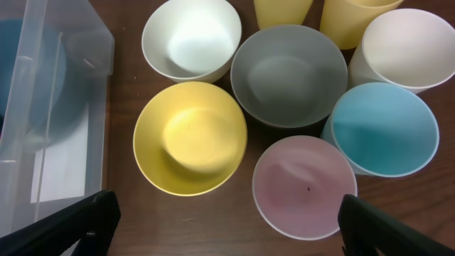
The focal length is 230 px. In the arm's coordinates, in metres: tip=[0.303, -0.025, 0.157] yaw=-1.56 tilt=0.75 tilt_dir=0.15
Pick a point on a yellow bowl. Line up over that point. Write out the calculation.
Yellow bowl: pixel (190, 138)
Where the gripper would land: (246, 204)
Offset right in the image: about -0.065 m
Offset up in the image: about 0.076 m
Image right, in the arm's axes = (cos(yaw), sin(yaw)) = (cos(-1.56), sin(-1.56)) = (0.011, -1.000)
Image up, in the arm's axes = (-sin(yaw), cos(yaw)) = (1.000, 0.011)
Move = offset right * image right + offset up * image up = -0.065 * (0.011, -1.000) + 0.076 * (1.000, 0.011) = (0.075, 0.066) m
Target = tip + move = (0.303, -0.025) + (0.075, 0.066) = (0.378, 0.041) m
Length of the move = sqrt(0.075^2 + 0.066^2) = 0.100 m
Lined up before moving (within 0.02 m)? 0.100 >= 0.02, so no
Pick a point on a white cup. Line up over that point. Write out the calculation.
White cup: pixel (192, 34)
Where the gripper would land: (246, 204)
Offset right in the image: about -0.068 m
Offset up in the image: about 0.221 m
Image right, in the arm's axes = (cos(yaw), sin(yaw)) = (cos(-1.56), sin(-1.56)) = (0.011, -1.000)
Image up, in the arm's axes = (-sin(yaw), cos(yaw)) = (1.000, 0.011)
Move = offset right * image right + offset up * image up = -0.068 * (0.011, -1.000) + 0.221 * (1.000, 0.011) = (0.220, 0.070) m
Target = tip + move = (0.303, -0.025) + (0.220, 0.070) = (0.523, 0.045) m
Length of the move = sqrt(0.220^2 + 0.070^2) = 0.231 m
Lined up before moving (within 0.02 m)? 0.231 >= 0.02, so no
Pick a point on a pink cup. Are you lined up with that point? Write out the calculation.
Pink cup: pixel (303, 178)
Where the gripper would land: (246, 204)
Offset right in the image: about 0.063 m
Offset up in the image: about 0.027 m
Image right, in the arm's axes = (cos(yaw), sin(yaw)) = (cos(-1.56), sin(-1.56)) = (0.011, -1.000)
Image up, in the arm's axes = (-sin(yaw), cos(yaw)) = (1.000, 0.011)
Move = offset right * image right + offset up * image up = 0.063 * (0.011, -1.000) + 0.027 * (1.000, 0.011) = (0.028, -0.063) m
Target = tip + move = (0.303, -0.025) + (0.028, -0.063) = (0.331, -0.088) m
Length of the move = sqrt(0.028^2 + (-0.063)^2) = 0.069 m
Lined up (within 0.02 m)? 0.069 >= 0.02, so no
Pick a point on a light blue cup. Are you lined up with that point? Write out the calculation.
Light blue cup: pixel (381, 130)
Where the gripper would land: (246, 204)
Offset right in the image: about 0.140 m
Offset up in the image: about 0.071 m
Image right, in the arm's axes = (cos(yaw), sin(yaw)) = (cos(-1.56), sin(-1.56)) = (0.011, -1.000)
Image up, in the arm's axes = (-sin(yaw), cos(yaw)) = (1.000, 0.011)
Move = offset right * image right + offset up * image up = 0.140 * (0.011, -1.000) + 0.071 * (1.000, 0.011) = (0.073, -0.139) m
Target = tip + move = (0.303, -0.025) + (0.073, -0.139) = (0.376, -0.164) m
Length of the move = sqrt(0.073^2 + (-0.139)^2) = 0.157 m
Lined up (within 0.02 m)? 0.157 >= 0.02, so no
